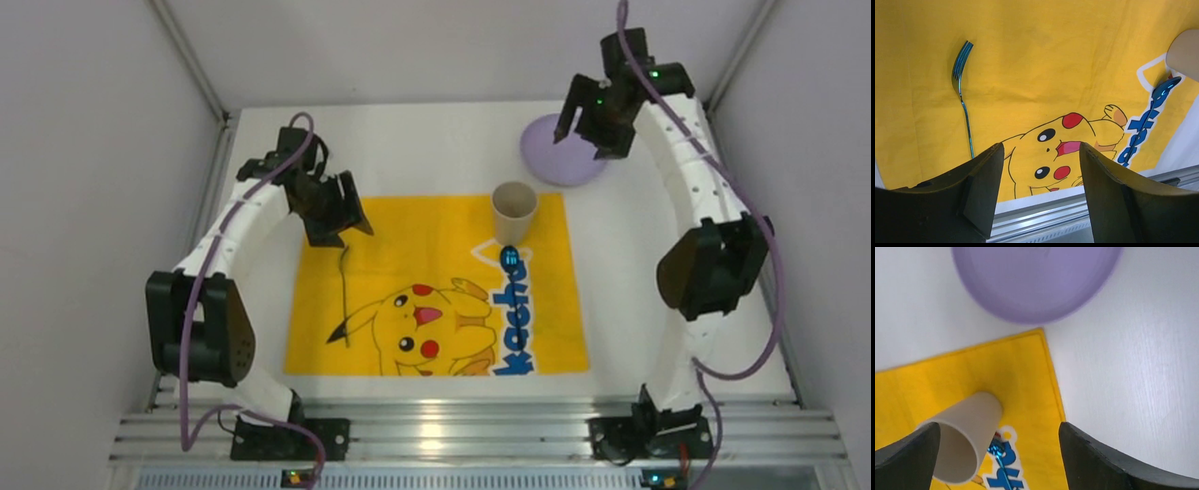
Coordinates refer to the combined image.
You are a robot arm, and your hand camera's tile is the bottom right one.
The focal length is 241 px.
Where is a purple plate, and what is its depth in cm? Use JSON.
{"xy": [1035, 274], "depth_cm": 29.4}
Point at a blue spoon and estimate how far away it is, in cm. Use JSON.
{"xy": [1010, 479], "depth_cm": 41.9}
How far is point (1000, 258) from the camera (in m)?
0.299
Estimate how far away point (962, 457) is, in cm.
31.9
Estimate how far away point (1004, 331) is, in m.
0.332
